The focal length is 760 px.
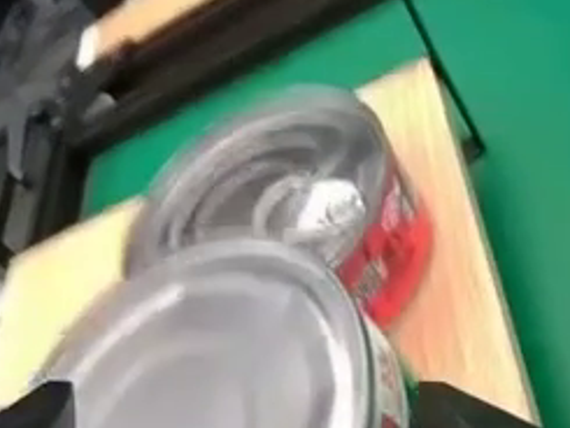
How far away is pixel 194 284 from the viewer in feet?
0.504

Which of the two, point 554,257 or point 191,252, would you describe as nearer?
point 191,252

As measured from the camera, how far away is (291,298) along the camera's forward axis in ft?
0.460

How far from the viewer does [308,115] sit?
0.224 metres

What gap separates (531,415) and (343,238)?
0.190ft

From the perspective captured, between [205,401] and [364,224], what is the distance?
69mm

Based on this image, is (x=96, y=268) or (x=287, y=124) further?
(x=96, y=268)

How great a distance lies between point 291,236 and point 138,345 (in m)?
0.058

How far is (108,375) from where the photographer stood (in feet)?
0.495

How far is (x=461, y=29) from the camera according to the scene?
1.108 ft

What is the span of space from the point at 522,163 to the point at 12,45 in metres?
2.241

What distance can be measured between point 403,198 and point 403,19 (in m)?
0.187

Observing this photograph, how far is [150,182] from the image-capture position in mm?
388

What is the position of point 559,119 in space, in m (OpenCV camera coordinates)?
(0.094, -0.032, 0.279)

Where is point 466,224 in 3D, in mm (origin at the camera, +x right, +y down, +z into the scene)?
(48, 3, 211)

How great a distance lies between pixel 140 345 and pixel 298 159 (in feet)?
0.275

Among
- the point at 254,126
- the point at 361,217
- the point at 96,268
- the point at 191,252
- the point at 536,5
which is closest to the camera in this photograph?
the point at 191,252

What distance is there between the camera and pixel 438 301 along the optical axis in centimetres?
19.9

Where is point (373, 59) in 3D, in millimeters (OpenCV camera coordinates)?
(38, -69, 357)

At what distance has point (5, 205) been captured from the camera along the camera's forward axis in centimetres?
213.9

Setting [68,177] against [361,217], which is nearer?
[361,217]

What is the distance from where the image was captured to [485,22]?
0.333m

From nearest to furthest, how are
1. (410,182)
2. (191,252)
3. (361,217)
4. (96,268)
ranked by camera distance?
(191,252), (361,217), (410,182), (96,268)
